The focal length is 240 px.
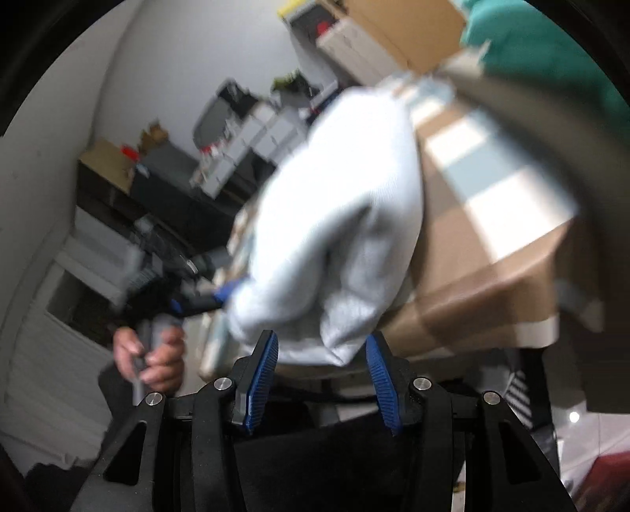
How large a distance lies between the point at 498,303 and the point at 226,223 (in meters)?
2.181

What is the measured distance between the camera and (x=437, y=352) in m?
0.182

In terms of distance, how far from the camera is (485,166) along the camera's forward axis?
16.8 centimetres

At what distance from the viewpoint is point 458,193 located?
0.603 feet

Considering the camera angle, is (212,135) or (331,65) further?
(212,135)

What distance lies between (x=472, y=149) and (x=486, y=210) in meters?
0.083

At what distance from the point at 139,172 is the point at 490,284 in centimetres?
237.5

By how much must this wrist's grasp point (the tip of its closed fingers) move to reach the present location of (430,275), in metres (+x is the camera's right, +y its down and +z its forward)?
(0.082, -0.035, 0.044)

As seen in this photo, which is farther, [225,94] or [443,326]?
[225,94]

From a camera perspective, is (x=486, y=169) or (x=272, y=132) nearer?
(x=486, y=169)

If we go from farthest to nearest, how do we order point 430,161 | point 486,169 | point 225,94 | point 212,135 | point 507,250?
point 212,135 → point 225,94 → point 430,161 → point 486,169 → point 507,250

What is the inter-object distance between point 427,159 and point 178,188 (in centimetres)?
207.9

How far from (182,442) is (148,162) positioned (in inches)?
90.62

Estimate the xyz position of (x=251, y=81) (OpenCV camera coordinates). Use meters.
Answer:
(-0.556, -1.515, 1.427)

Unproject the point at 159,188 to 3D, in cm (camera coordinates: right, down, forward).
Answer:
(-143.0, -73.8, 169.5)

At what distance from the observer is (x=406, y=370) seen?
0.089m

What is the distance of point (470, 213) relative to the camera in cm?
16.6

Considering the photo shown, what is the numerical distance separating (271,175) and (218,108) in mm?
782

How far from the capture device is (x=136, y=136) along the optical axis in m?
1.651

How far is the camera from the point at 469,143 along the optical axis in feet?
0.627

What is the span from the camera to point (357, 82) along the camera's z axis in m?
1.135

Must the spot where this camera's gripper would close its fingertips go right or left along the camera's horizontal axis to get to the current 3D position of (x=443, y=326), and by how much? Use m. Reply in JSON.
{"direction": "right", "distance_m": 0.088}

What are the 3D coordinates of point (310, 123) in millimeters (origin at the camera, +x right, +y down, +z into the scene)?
(-70, -916, 1291)

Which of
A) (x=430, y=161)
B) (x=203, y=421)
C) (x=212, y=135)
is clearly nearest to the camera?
(x=203, y=421)

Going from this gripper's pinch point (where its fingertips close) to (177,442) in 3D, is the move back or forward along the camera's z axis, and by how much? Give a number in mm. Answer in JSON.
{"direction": "back", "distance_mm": 66}

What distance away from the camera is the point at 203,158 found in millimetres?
1674

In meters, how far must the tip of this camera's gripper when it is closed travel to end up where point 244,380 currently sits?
0.054
